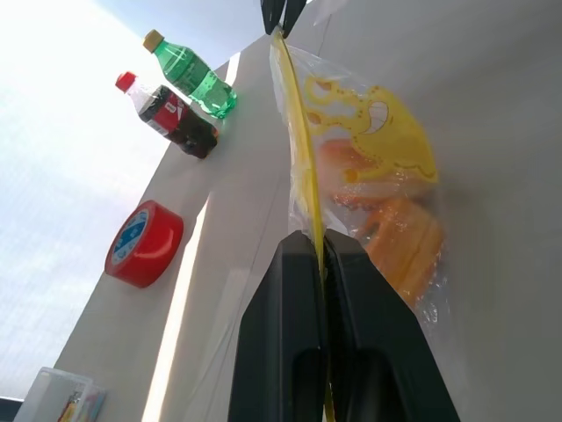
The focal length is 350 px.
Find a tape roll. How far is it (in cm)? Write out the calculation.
Position in the image: (145, 245)
Opposite edges: (125, 281), (165, 208)
Size in the image = √((165 - 125)² + (281 - 208)²) = 83 px
True size ≈ 10.7 cm
Distance = focal length · true size / size in the image = 350 · 10.7 / 83 = 45.1 cm
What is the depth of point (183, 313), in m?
0.360
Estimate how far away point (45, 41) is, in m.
0.742
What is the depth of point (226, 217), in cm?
40.2
